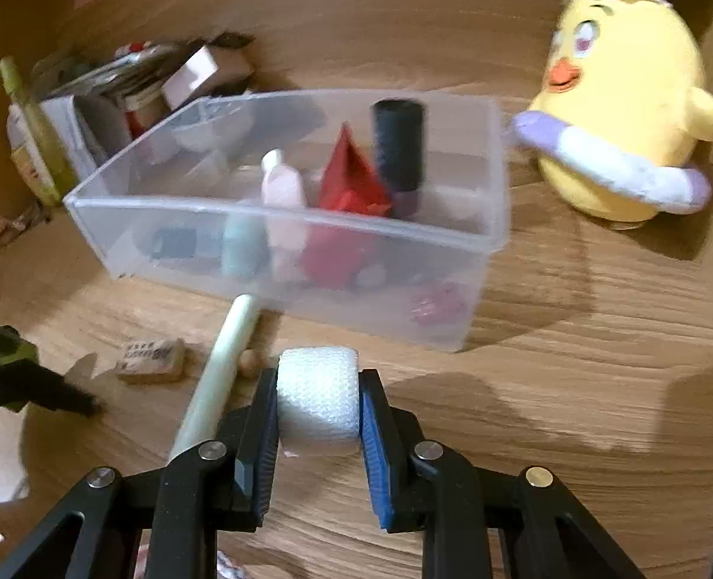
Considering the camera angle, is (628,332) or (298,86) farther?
(298,86)

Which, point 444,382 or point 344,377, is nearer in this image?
point 344,377

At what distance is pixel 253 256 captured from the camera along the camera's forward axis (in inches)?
6.63

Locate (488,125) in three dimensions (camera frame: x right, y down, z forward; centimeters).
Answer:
(9.6, -11.4, 22.8)

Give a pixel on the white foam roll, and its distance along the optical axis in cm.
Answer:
[317, 401], 10.5 cm

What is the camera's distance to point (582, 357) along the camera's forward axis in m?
0.164

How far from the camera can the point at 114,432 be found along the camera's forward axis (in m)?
0.153

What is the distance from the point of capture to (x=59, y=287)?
24.1 cm

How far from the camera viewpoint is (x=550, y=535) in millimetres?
50

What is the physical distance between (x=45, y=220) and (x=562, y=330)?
1.761 ft

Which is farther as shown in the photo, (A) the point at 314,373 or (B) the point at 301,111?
(B) the point at 301,111

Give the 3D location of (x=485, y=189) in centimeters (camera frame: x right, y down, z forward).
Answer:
(10.2, -7.6, 26.5)

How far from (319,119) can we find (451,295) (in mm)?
193

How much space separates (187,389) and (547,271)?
21.9 centimetres

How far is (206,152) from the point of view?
0.306 metres

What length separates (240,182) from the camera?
12.22 inches

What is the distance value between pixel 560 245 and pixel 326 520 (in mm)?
215

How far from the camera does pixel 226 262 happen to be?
0.593 feet
